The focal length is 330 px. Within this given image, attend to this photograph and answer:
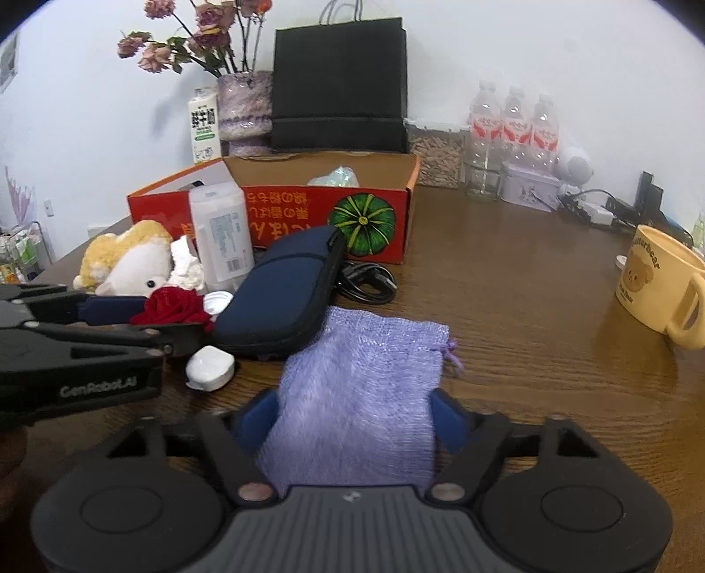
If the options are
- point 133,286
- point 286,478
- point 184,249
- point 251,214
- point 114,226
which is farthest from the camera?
point 114,226

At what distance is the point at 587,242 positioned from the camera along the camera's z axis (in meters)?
0.38

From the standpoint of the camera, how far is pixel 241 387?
0.18 m

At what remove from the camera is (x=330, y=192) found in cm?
26.8

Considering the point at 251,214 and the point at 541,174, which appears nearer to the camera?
the point at 251,214

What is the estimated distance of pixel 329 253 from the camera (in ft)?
0.76

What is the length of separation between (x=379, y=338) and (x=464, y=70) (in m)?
0.62

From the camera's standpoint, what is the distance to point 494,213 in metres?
0.45

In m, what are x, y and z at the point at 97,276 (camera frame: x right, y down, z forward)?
(-0.232, -0.038, 0.229)

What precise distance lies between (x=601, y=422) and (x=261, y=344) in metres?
0.21

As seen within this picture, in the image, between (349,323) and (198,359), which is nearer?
(198,359)

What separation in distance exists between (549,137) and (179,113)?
899 mm

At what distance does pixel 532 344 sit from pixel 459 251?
0.495ft

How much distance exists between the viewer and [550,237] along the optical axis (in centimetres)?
38.4

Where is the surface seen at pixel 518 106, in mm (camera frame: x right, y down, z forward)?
(323, -414, 483)

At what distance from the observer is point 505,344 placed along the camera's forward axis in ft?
0.69

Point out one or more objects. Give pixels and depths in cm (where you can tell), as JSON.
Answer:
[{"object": "table", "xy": [528, 352], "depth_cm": 20.1}, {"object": "navy case", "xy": [282, 291], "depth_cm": 19.5}, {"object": "purple pouch", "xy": [361, 396], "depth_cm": 16.5}, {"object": "black cable", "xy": [365, 281]}]

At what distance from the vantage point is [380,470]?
13.2cm
